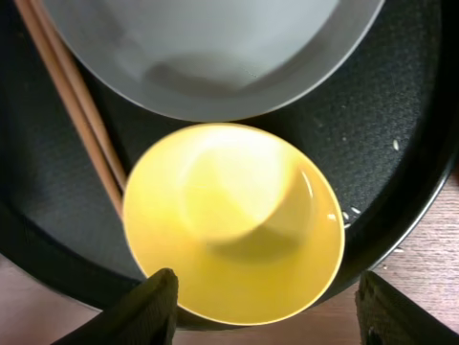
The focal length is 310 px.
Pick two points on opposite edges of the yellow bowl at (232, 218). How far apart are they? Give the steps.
True size ≈ 12.1 cm
Edges: (152, 148), (316, 298)
Size in the image = sqrt((316 - 152)^2 + (298 - 148)^2) = 222 px
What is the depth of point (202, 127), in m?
0.16
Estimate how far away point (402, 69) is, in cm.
16.8
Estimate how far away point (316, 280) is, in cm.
17.8
